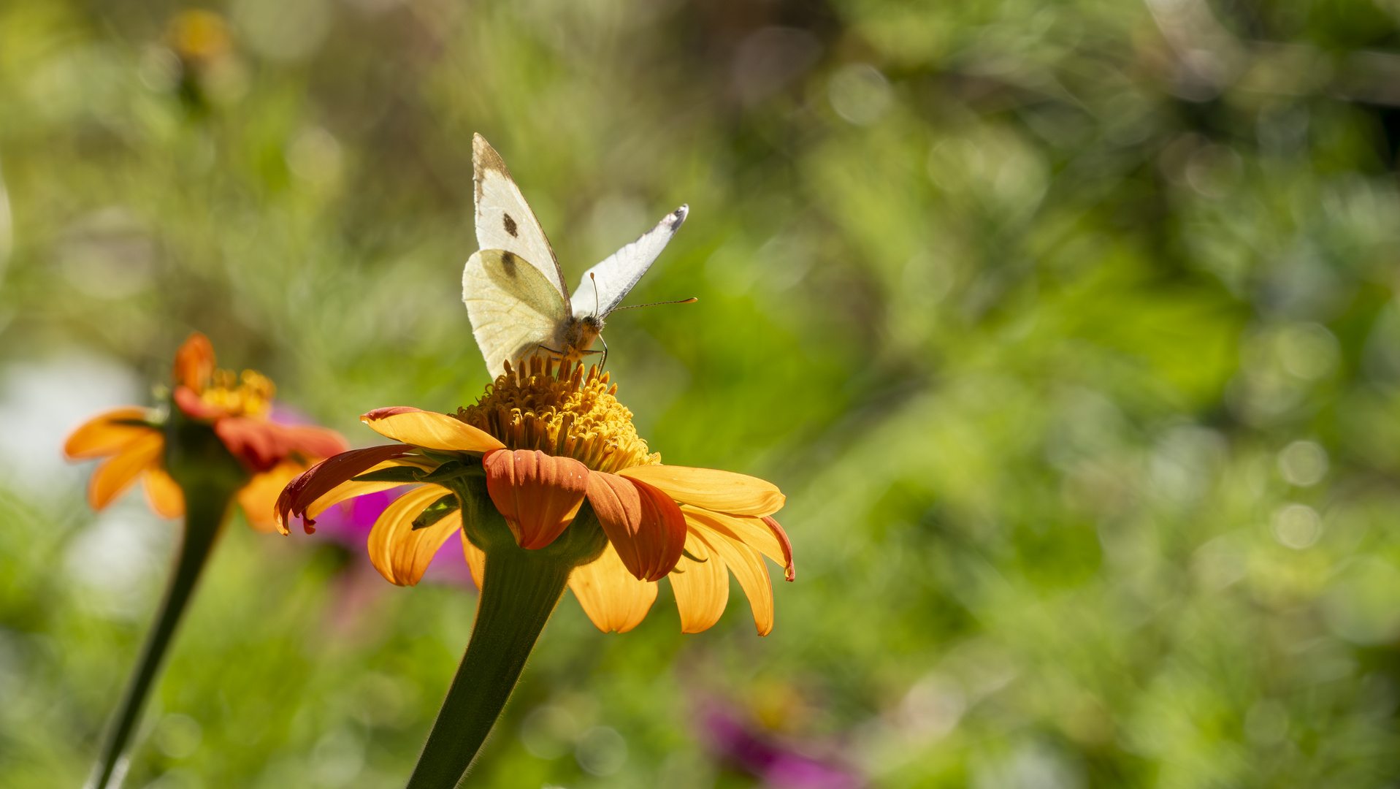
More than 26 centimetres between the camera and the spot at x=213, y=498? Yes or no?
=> no
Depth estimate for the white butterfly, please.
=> approximately 20.1 centimetres
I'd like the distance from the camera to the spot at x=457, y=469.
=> approximately 15.5 centimetres
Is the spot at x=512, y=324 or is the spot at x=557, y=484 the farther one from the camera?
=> the spot at x=512, y=324
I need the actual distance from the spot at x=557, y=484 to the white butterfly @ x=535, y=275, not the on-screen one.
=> approximately 6.2 centimetres
